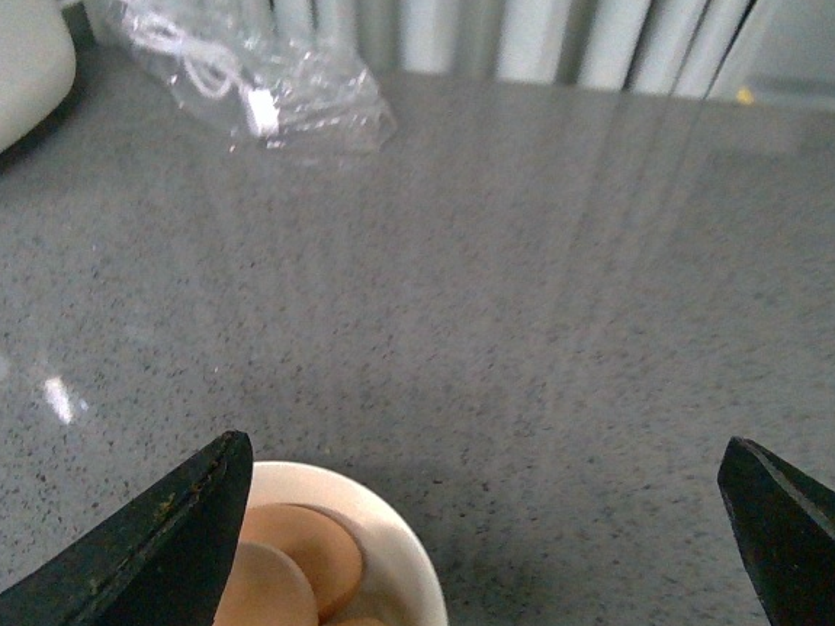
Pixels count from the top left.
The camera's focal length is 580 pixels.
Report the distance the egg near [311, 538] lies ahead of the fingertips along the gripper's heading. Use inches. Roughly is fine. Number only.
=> 2
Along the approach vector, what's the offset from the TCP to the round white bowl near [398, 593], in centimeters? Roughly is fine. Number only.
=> 4
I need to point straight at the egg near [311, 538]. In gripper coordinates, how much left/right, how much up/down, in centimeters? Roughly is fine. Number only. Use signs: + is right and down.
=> (-4, 8)
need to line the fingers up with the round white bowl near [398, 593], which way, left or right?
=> left
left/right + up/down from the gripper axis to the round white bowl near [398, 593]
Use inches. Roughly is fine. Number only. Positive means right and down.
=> (-1, 4)
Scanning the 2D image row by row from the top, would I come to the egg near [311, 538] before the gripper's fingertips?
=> no
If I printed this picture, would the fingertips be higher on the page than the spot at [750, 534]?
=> yes
